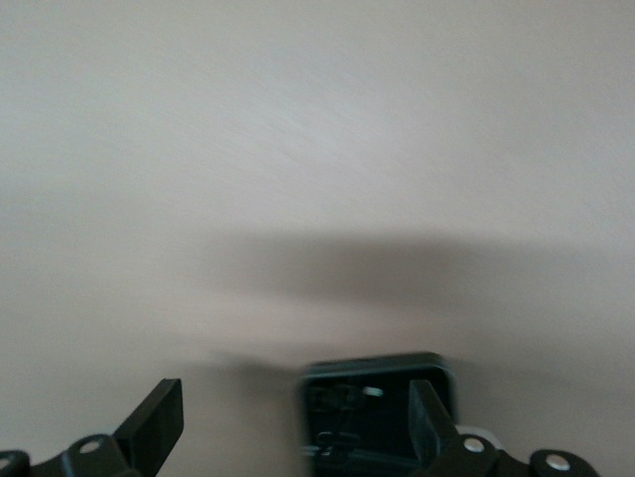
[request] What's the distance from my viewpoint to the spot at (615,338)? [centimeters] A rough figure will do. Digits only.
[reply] 18
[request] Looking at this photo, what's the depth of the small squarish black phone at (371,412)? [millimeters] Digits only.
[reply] 179
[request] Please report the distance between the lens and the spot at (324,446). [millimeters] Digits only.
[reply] 182
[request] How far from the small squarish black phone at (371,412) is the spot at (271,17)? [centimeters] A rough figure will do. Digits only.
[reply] 19
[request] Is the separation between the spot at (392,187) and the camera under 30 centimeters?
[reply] yes
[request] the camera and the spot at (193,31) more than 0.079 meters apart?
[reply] yes
